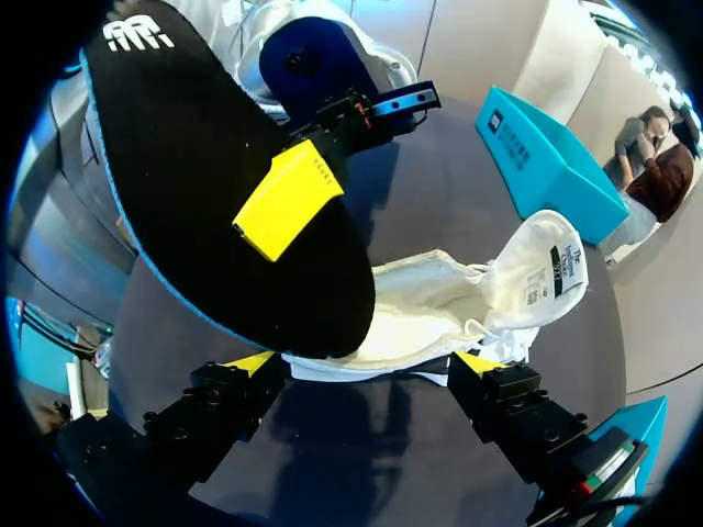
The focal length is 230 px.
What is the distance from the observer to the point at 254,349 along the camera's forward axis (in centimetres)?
21.0

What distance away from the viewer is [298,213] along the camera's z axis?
0.247ft

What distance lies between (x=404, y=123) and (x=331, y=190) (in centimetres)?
7.1

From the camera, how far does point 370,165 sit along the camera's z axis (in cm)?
35.6

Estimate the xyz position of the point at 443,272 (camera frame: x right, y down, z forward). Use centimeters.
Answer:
(5.3, 0.2, 15.6)

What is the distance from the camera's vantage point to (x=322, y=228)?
0.328 feet

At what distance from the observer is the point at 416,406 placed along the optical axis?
0.662ft

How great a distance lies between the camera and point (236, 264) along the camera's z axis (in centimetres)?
6.2

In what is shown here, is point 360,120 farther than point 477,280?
No

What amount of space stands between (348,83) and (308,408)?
26.6cm

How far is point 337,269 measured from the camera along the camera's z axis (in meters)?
0.105

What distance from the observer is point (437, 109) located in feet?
1.721

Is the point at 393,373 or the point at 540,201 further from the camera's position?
the point at 540,201

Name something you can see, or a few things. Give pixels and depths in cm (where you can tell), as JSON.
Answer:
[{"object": "insole", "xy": [210, 187], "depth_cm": 5.4}, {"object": "shoe", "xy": [428, 313]}]

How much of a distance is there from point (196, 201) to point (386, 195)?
0.299 m

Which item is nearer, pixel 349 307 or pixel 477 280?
pixel 349 307

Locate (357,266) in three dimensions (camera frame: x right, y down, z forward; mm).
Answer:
(-5, -2, 119)

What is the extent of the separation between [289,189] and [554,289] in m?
0.153
